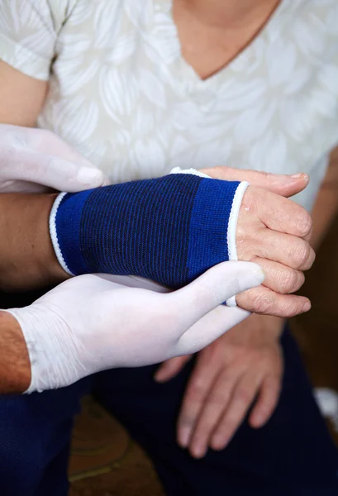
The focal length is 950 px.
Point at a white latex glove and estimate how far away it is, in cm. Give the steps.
Location: (127, 321)
Edges: (28, 346), (261, 282)
Size in the image = sqrt((261 - 28)^2 + (346 - 282)^2) = 242 px
True size ≈ 17.5 cm
Distance from the camera = focal length * true size / size in the image = 950 * 17.5 / 242 = 68.7 cm
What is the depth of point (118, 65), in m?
0.82
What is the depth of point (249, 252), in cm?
71.5
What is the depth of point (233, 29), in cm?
84.2
